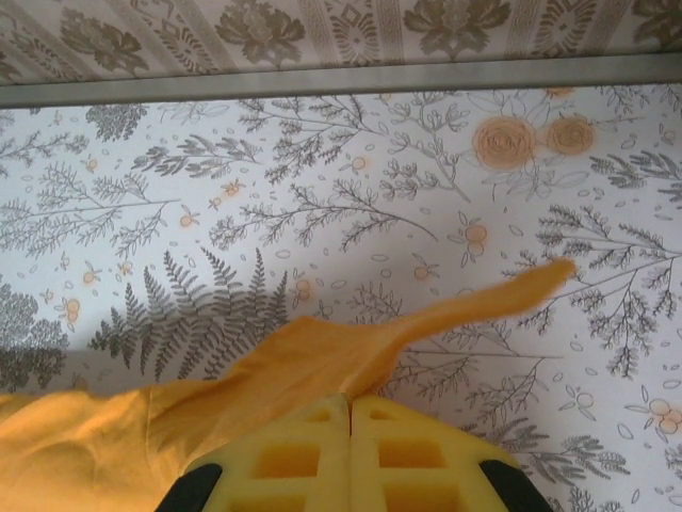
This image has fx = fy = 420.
(1) Give an estimate of the distance between pixel (637, 320) and pixel (607, 393). Report lengths in cm. Answer in JSON.
Solution: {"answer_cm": 4.5}
(2) depth from camera for pixel (637, 320)
Report lengths in cm. Answer in JSON.
Solution: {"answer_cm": 23.5}
(3) Find the distance between pixel (563, 292) and the camera. Report lengths in cm. Answer in JSON.
Solution: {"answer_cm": 24.7}
(4) how far away is pixel (404, 253) from pixel (652, 410)
Report lengths in cm. Answer in JSON.
Solution: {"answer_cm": 16.2}
(5) Is it pixel (652, 410) or pixel (256, 195) that's farther from the camera? Answer in JSON.
Solution: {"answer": "pixel (256, 195)"}
